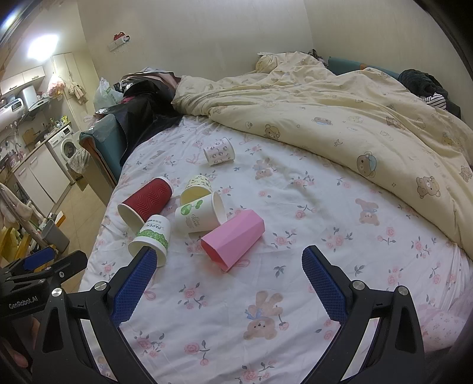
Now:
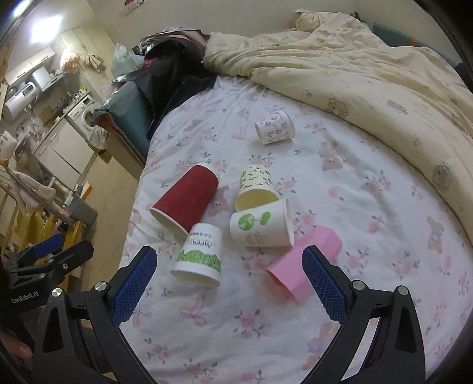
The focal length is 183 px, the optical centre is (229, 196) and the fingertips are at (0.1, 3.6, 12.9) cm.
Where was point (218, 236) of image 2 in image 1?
[166, 224]
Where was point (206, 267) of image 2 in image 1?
[154, 240]
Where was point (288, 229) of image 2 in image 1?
[216, 211]
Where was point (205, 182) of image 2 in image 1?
[161, 191]
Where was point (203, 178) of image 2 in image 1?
[161, 187]
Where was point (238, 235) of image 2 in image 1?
[181, 222]
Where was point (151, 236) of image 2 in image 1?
[118, 234]
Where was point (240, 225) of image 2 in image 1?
[182, 212]
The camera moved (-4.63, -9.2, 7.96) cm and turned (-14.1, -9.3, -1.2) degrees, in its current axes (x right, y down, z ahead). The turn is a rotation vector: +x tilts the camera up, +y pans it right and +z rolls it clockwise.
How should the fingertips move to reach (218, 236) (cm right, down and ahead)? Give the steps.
In image 1: (166, 224)
Lens distortion: small
With the camera's turn undone = (166, 224) rotated by (14.1, 9.3, 1.2) degrees = (198, 177)
Shift in y = 177 − 236 = -59 px
Pixels from centre = 177 − 196 = -19 px
Depth = (focal length × move down − pixels from centre × move ahead) / shift = (183 × (-9.2) − (-19) × 7.96) / (-59) = (-1683.6 − (-151.24)) / (-59) = -1532.36 / (-59) = 26.0 cm
Right of the camera = (x − centre x) × depth / focal length = (218 − 229) × 26.0 / 183 = -1.6 cm
Down from the camera = (y − centre y) × depth / focal length = (236 − 196) × 26.0 / 183 = 5.7 cm
From the fingertips = (right, down, depth) − fingertips = (-1.6, 5.7, 26.0) − (0.1, 3.6, 12.9) = (-1.7, 2.1, 13.1) cm
Between the fingers? no
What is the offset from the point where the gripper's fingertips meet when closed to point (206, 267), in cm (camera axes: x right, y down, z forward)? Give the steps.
In image 1: (154, 240)
Lens distortion: small
With the camera's turn undone = (154, 240) rotated by (14.1, 9.3, 1.2) degrees = (188, 192)
Shift in y = 192 − 267 = -75 px
Pixels from centre = 192 − 196 = -4 px
Depth = (focal length × move down − pixels from centre × move ahead) / shift = (183 × (-9.2) − (-4) × 7.96) / (-75) = (-1683.6 − (-31.84)) / (-75) = -1651.76 / (-75) = 22.0 cm
Right of the camera ≈ -2.9 cm
Down from the camera ≈ 9.0 cm
From the fingertips = (right, down, depth) − fingertips = (-2.9, 9.0, 22.0) − (0.1, 3.6, 12.9) = (-3.0, 5.4, 9.1) cm
Between the fingers? no
